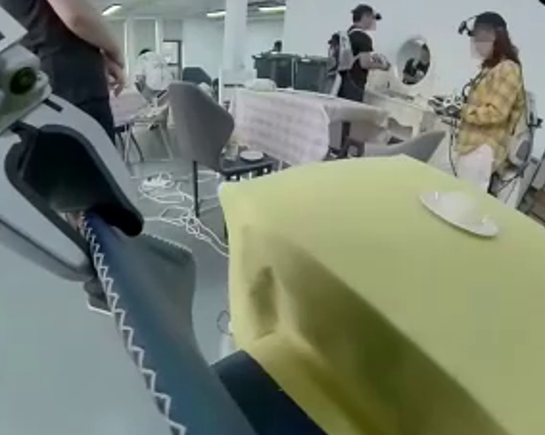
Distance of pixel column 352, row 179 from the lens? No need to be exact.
The distance between the lens and pixel column 352, row 179 is 58 cm.
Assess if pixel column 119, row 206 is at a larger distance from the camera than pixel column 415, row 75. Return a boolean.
False
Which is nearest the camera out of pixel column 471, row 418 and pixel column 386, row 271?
Measured from the camera, the closer of pixel column 471, row 418 and pixel column 386, row 271 is pixel column 471, row 418.
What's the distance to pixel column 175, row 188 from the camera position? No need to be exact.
From where the picture was taken, pixel column 175, row 188 is about 227 cm away.
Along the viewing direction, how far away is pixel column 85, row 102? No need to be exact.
From the look of it, pixel column 85, row 102 is 76 cm from the camera.
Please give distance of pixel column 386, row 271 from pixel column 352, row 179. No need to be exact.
In the real scene, pixel column 386, row 271 and pixel column 352, row 179 are separated by 29 cm, point to point.
